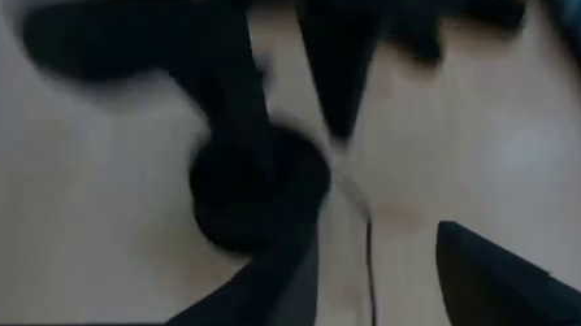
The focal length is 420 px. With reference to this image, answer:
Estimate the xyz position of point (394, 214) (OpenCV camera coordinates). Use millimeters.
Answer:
(70, 35, 278)

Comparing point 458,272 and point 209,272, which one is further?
point 209,272

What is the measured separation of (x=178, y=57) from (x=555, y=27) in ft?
1.53

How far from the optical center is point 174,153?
0.28 m

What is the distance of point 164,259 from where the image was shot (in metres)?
0.24

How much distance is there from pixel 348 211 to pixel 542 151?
188mm

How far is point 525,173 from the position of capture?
1.037ft

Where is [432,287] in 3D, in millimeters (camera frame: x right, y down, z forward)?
(87, 77, 250)

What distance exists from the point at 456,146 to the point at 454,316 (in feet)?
0.84

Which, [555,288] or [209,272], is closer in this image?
[555,288]

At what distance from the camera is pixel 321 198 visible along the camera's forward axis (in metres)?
0.24

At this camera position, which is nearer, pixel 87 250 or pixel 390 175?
pixel 87 250

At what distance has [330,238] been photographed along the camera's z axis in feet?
0.86

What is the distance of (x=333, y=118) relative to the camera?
251mm

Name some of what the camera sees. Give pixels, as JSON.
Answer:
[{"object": "wire", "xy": [371, 269]}]

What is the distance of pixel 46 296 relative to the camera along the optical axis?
22.5 centimetres

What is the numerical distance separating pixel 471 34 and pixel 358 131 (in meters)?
0.20

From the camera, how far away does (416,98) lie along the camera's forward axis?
0.35 meters
